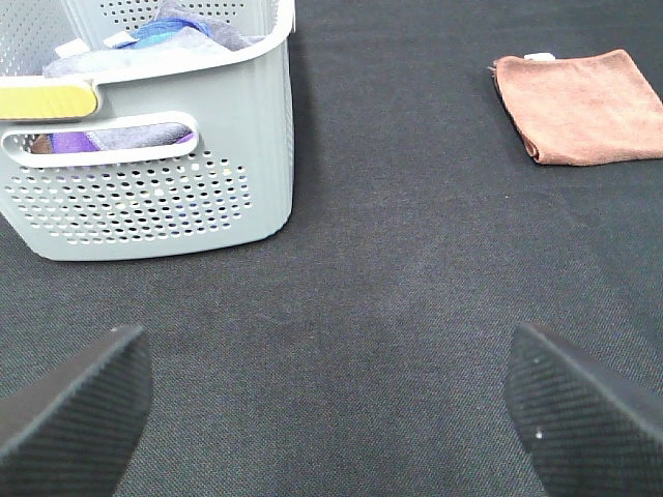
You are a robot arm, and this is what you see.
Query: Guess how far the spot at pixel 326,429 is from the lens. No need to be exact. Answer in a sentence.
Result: I'd say 32 cm.
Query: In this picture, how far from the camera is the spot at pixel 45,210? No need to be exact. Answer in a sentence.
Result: I'd say 35 cm.
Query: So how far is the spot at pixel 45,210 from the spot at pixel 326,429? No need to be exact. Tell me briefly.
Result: 24 cm or so.
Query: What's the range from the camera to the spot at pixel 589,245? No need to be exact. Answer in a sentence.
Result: That's 41 cm.
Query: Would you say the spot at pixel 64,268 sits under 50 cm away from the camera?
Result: yes
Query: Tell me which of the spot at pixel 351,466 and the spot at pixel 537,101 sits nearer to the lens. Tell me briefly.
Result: The spot at pixel 351,466, I think.
